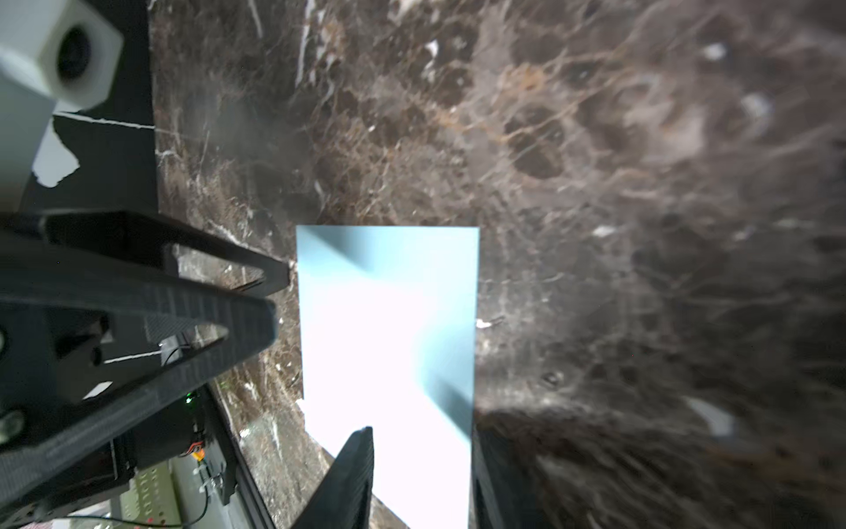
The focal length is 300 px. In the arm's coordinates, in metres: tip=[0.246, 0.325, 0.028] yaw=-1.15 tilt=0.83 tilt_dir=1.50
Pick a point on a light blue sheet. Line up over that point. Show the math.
Light blue sheet: at (386, 280)
Spot straight below the gripper: (450, 420)
Gap right in the picture ≈ -0.031 m
Gap up in the picture ≈ 0.045 m
Picture right, in the arm's axes = (cos(yaw), sin(yaw)) = (cos(-1.15), sin(-1.15)) = (0.408, -0.913)
Picture up, in the arm's axes = (-sin(yaw), cos(yaw)) = (0.913, 0.408)
Move = gap right × picture right + gap up × picture up = -0.031 × (0.408, -0.913) + 0.045 × (0.913, 0.408) = (0.028, 0.047) m
Goal = tip + move = (0.246, 0.325) + (0.028, 0.047) = (0.274, 0.372) m
Distance to move = √(0.028² + 0.047²) = 0.055 m
Already lined up (within 0.02 m)? 0.055 ≥ 0.02, so no
